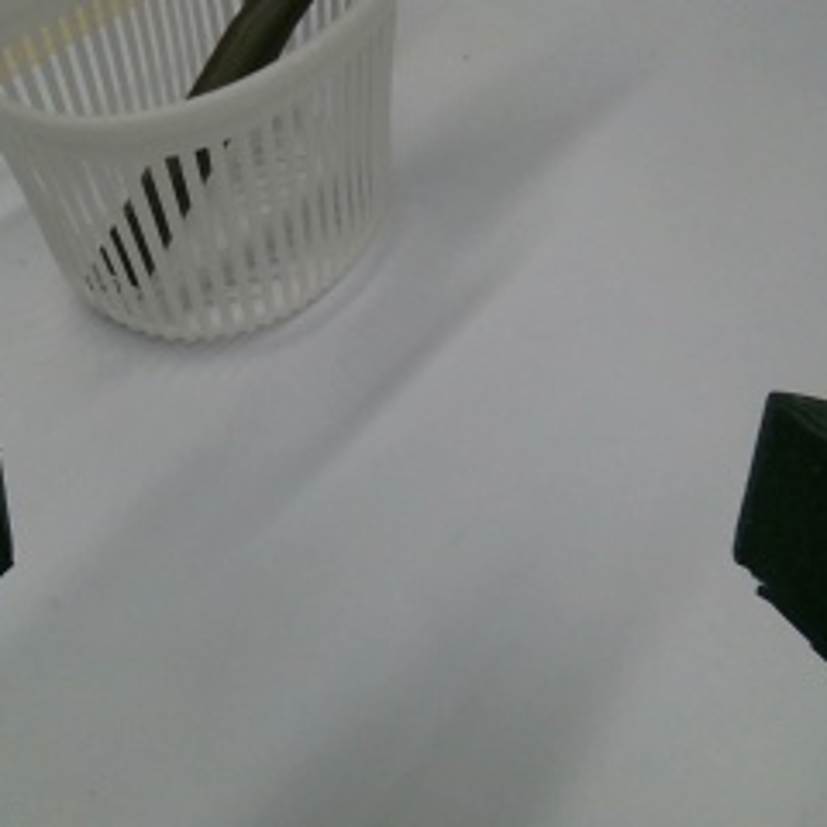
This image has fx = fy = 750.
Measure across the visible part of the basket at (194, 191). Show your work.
Real size ≈ 11.9 cm
Opposite edges: (12, 170), (387, 170)
Apparent size = 387 - 12 = 375 px
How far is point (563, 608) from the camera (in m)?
0.195
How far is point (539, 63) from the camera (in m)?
0.340
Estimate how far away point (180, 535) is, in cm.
21.2
